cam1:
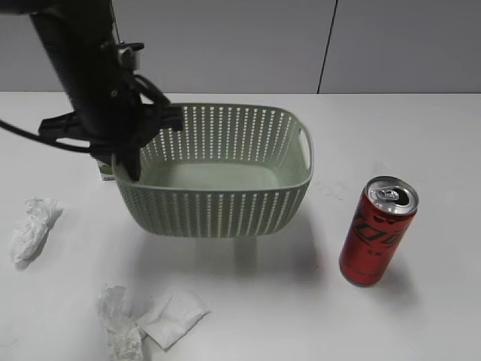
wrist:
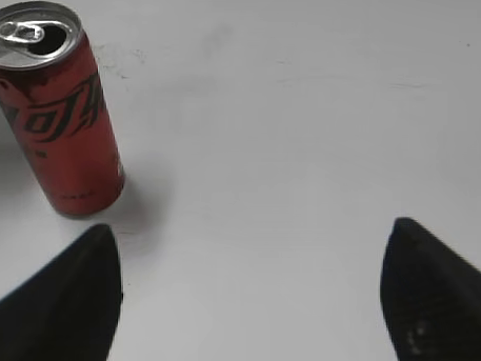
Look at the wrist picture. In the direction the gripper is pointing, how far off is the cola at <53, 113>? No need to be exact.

0.17 m

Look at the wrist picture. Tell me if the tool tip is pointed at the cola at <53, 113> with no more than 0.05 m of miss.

no

